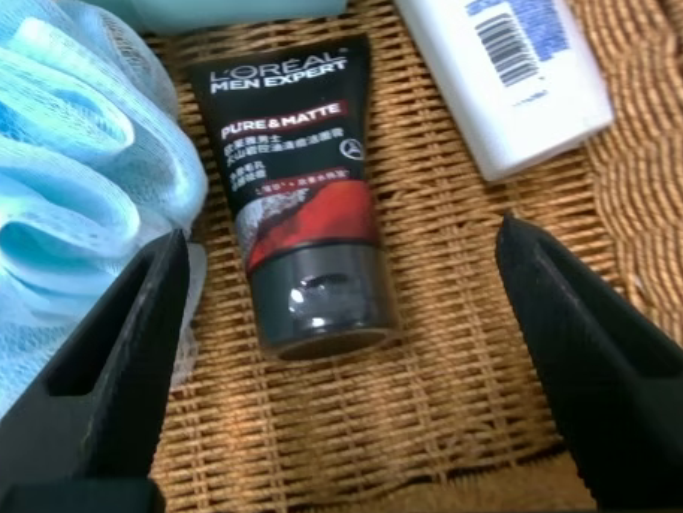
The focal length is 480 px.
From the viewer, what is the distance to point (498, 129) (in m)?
0.183

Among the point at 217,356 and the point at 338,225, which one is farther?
the point at 217,356

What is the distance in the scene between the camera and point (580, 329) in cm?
8.8

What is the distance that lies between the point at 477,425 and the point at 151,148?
0.511 ft

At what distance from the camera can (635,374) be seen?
7.9 cm

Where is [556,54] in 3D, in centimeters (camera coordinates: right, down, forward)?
(7.9, -7.5, 18.4)

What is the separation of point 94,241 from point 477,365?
14.9cm

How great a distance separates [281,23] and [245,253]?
109 mm

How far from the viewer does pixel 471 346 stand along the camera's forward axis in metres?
0.198

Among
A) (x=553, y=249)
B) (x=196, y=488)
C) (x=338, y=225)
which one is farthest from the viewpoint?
(x=196, y=488)

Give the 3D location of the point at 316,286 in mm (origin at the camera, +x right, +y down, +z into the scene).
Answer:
(-8, 9, 154)

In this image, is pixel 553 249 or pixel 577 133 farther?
pixel 577 133

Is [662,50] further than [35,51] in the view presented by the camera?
Yes

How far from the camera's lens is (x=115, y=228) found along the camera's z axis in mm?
113

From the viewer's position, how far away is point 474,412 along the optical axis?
194 millimetres

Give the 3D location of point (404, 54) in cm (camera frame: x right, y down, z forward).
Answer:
(2.7, -8.8, 21.2)

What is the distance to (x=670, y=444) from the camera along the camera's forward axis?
6.9 centimetres

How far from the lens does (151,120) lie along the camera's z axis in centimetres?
12.0

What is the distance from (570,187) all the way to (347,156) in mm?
102

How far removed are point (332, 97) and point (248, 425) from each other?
130 mm

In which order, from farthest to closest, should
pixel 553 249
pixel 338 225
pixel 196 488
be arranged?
pixel 196 488, pixel 338 225, pixel 553 249

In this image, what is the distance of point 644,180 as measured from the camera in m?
0.183

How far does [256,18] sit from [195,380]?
0.142 metres
